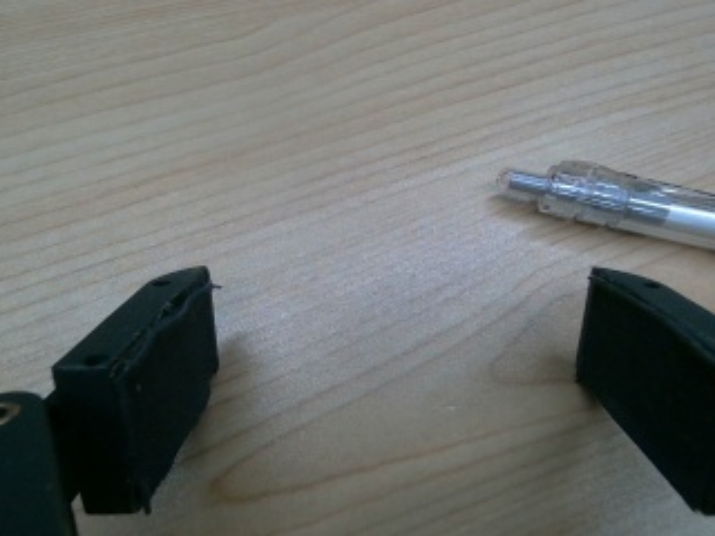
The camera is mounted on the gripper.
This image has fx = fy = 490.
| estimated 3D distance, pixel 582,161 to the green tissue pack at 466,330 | not in view |
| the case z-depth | not visible |
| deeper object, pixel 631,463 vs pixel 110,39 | pixel 110,39 |
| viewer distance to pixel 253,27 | 157 millimeters |
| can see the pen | yes |
